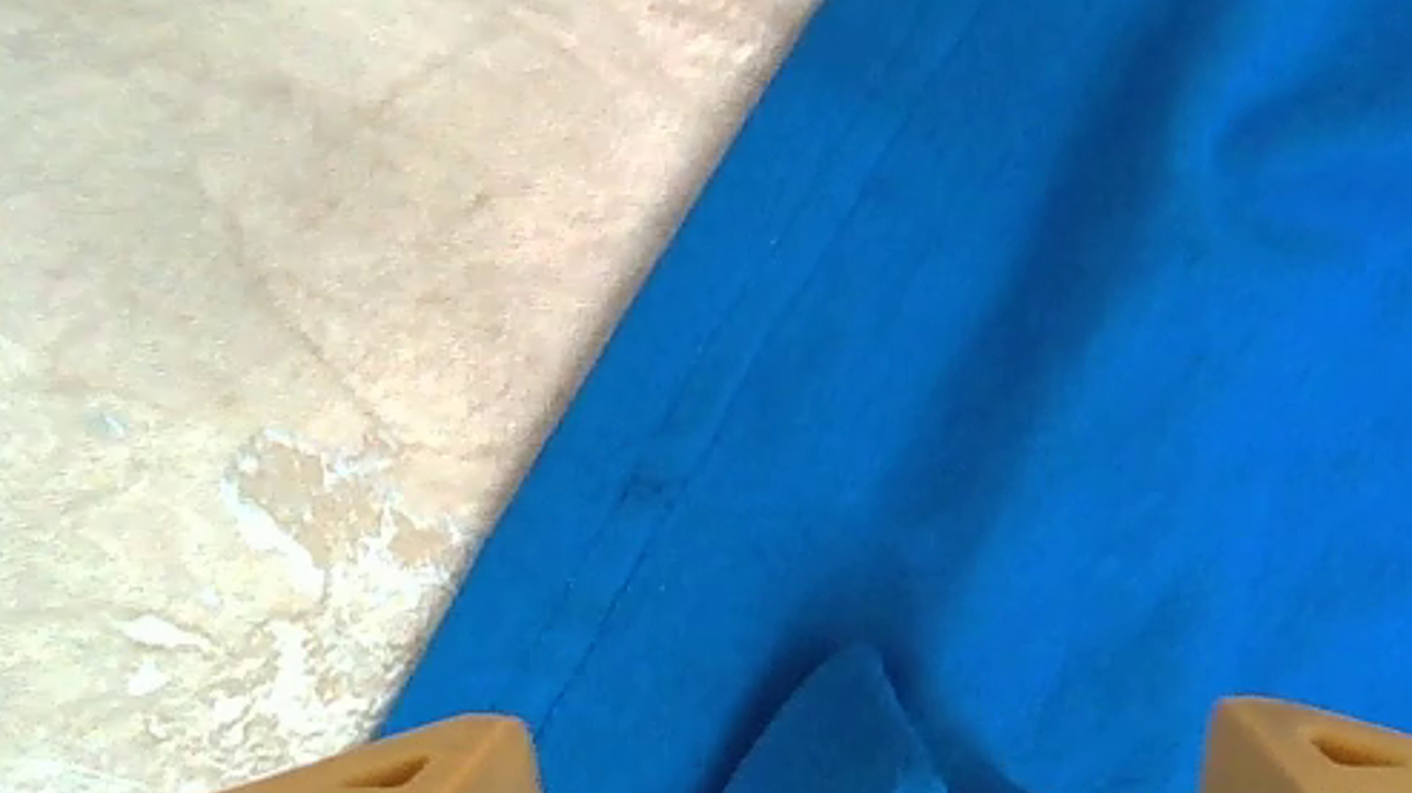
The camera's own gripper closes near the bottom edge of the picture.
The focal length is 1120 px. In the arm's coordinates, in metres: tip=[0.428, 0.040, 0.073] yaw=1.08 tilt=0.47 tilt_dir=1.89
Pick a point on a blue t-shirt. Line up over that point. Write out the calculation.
Blue t-shirt: pixel (1221, 276)
Going straight down, the gripper lands at: (725, 568)
Error right in the picture ≈ 0.067 m
Error up in the picture ≈ 0.037 m
Picture right, in the arm's axes = (cos(yaw), sin(yaw)) = (cos(1.08), sin(1.08)) = (0.471, 0.882)
Picture up, in the arm's axes = (-sin(yaw), cos(yaw)) = (-0.882, 0.471)
Move = error right × picture right + error up × picture up = 0.067 × (0.471, 0.882) + 0.037 × (-0.882, 0.471) = (-0.001, 0.077) m
Target = tip + move = (0.428, 0.040) + (-0.001, 0.077) = (0.427, 0.117) m
Length of the move = √((-0.001)² + 0.077²) = 0.077 m
Lined up before the move (within 0.02 m)? 0.077 ≥ 0.02, so no
